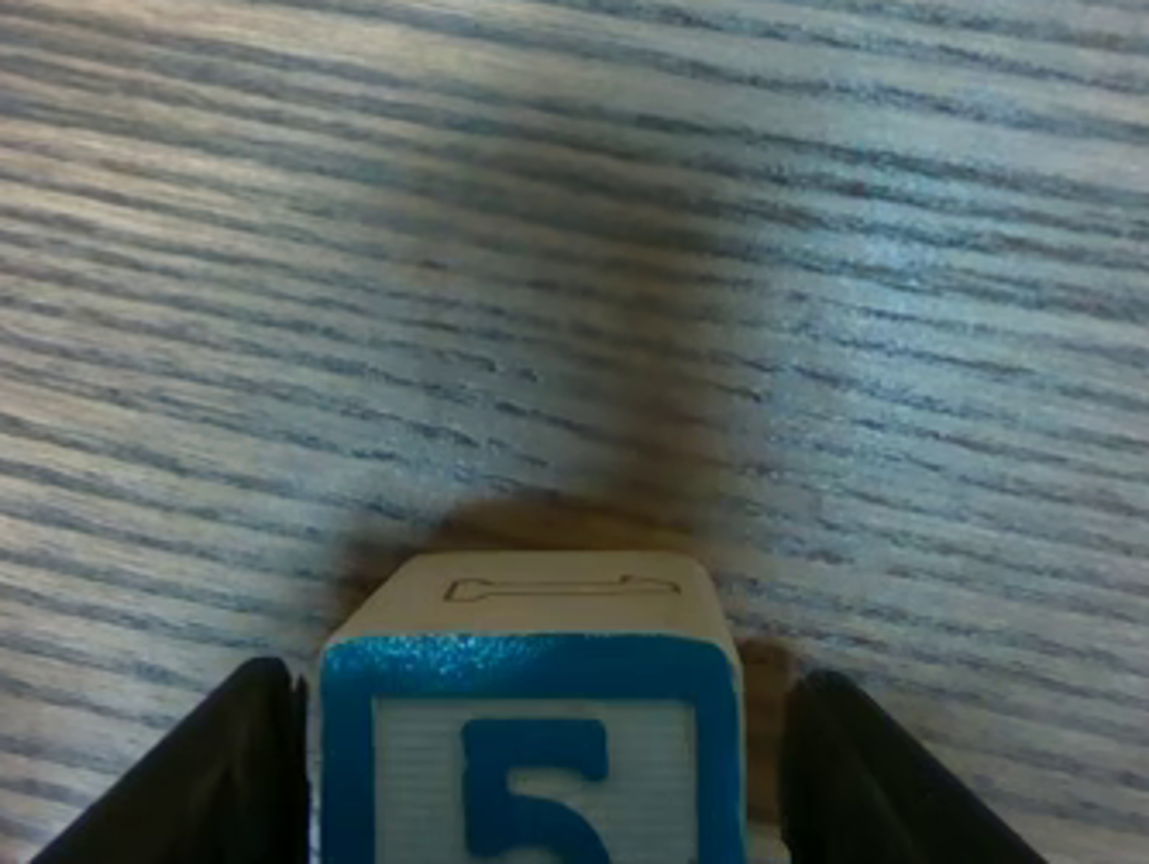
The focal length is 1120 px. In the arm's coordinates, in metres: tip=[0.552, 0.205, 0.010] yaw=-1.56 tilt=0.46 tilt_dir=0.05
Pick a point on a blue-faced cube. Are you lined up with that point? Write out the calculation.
Blue-faced cube: at (531, 669)
Where the gripper would land: (569, 725)
Error right in the image ≈ -0.003 m
Error up in the image ≈ 0.010 m
Image right, in the arm's axes = (cos(yaw), sin(yaw)) = (cos(-1.56), sin(-1.56)) = (0.011, -1.000)
Image up, in the arm's axes = (-sin(yaw), cos(yaw)) = (1.000, 0.011)
Move = error right × image right + error up × image up = -0.003 × (0.011, -1.000) + 0.010 × (1.000, 0.011) = (0.010, 0.003) m
New position = tip + move = (0.552, 0.205) + (0.010, 0.003) = (0.562, 0.208) m
Length of the move = √(0.010² + 0.003²) = 0.010 m
Lined up (within 0.02 m)? 0.010 < 0.02, so yes
